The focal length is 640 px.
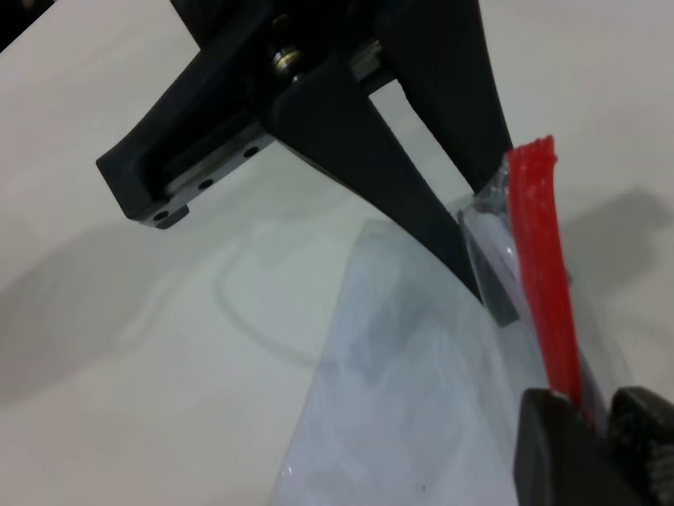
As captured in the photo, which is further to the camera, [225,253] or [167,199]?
[225,253]

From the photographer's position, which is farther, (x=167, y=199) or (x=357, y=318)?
(x=357, y=318)

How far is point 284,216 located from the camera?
1.247 ft

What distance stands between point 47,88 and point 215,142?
0.477m

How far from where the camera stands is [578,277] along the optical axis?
28.5 centimetres

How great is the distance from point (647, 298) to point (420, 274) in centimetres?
10.1

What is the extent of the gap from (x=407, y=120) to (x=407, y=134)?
0.033 feet

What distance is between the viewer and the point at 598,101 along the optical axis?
326 millimetres

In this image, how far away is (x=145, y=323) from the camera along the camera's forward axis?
0.387 metres

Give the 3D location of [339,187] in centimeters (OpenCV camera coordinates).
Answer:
(0.5, -4.2, 37.3)

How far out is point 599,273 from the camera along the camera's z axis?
0.281 m

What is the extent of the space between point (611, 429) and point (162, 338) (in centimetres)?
29.5

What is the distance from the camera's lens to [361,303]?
1.069ft

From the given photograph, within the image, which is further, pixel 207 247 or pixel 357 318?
pixel 207 247

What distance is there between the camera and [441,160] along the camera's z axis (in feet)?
1.145

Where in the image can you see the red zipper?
[542,263]

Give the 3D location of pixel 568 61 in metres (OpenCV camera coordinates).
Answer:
(0.127, -0.106, 0.347)

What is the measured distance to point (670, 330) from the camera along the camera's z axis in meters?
0.257
